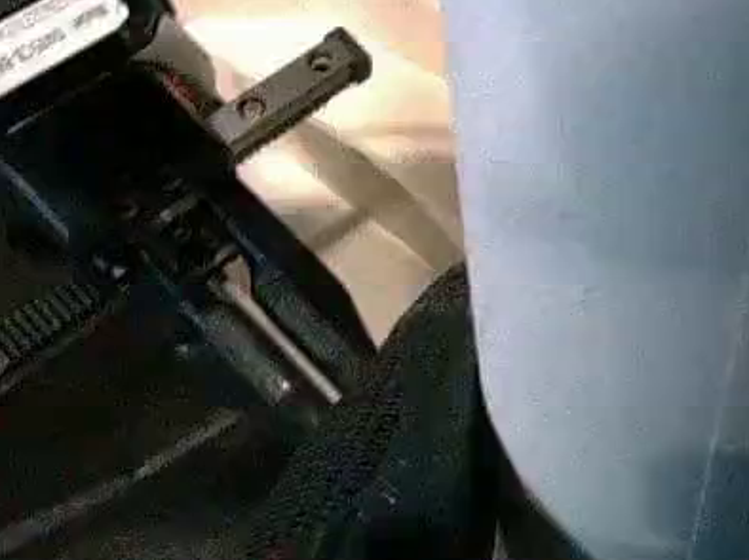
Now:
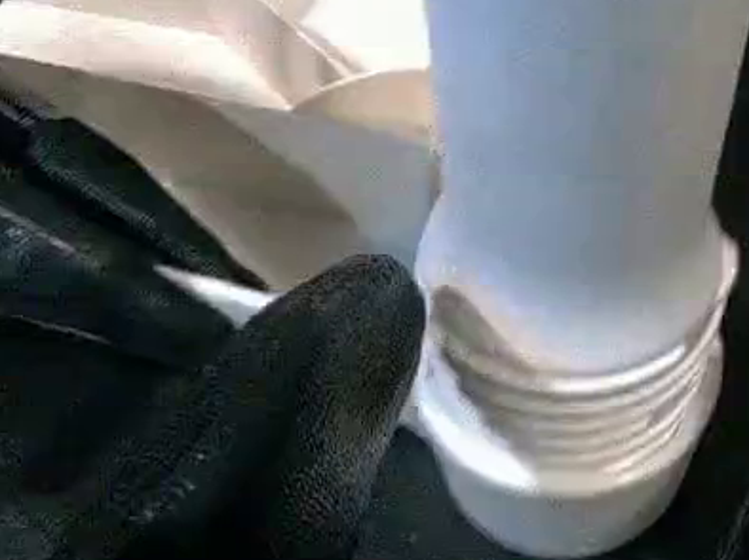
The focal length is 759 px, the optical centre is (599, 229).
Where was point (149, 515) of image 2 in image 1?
on the gripper
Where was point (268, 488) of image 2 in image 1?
on the gripper
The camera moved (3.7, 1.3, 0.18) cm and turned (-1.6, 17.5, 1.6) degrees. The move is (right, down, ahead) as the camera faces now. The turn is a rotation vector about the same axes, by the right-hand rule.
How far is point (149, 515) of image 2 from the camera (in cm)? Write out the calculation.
Match in image 1: it moves with the camera, so can't triangulate
Depth by eye ≈ 5.4 cm
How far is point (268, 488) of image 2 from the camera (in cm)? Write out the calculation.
Match in image 1: it moves with the camera, so can't triangulate
Depth by eye ≈ 6.2 cm
